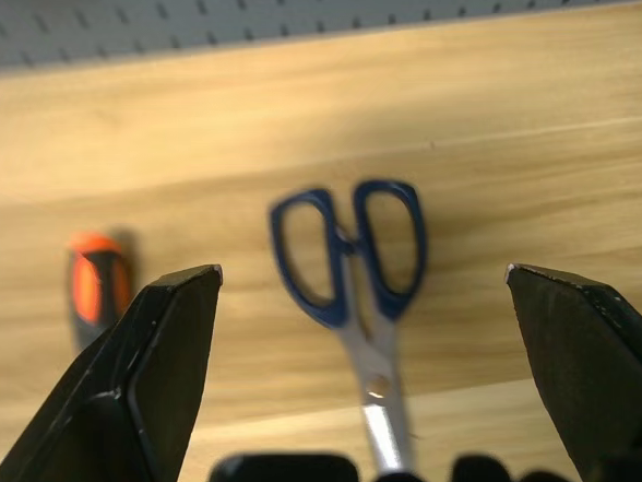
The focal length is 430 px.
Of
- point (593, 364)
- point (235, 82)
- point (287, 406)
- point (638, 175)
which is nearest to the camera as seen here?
point (593, 364)

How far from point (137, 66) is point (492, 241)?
9.56 inches

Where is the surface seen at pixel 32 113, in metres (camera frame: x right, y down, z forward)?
(-0.181, -0.080, 0.271)

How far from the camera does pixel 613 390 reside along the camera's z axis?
67mm

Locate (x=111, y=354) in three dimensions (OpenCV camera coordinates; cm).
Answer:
(-3.2, 1.7, 6.5)

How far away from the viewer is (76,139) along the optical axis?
262 mm

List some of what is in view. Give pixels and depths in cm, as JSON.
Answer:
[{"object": "orange-and-black screwdriver", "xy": [96, 289], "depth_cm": 21.2}]

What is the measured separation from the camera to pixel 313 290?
0.717 ft

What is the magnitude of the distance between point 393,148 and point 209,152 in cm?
10.7

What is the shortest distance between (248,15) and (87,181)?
0.14 metres

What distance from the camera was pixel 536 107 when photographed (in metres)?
0.25

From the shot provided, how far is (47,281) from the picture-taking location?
0.23 meters

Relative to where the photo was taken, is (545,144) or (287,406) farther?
(545,144)

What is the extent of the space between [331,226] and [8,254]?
0.18 metres

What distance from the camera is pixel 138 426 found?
62 mm

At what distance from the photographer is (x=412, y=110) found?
0.824 feet

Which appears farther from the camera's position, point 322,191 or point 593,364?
point 322,191

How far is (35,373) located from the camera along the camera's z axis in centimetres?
21.1
